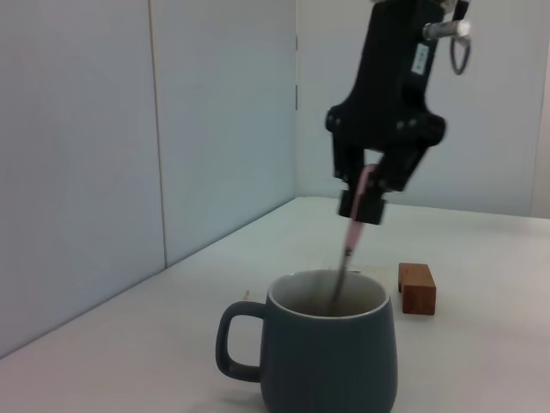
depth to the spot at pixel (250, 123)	32 in
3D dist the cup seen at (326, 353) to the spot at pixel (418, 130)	6 in
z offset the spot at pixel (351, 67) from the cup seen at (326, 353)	23 in
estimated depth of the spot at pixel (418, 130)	14 in
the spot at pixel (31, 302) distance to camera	18 in
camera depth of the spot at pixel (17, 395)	16 in
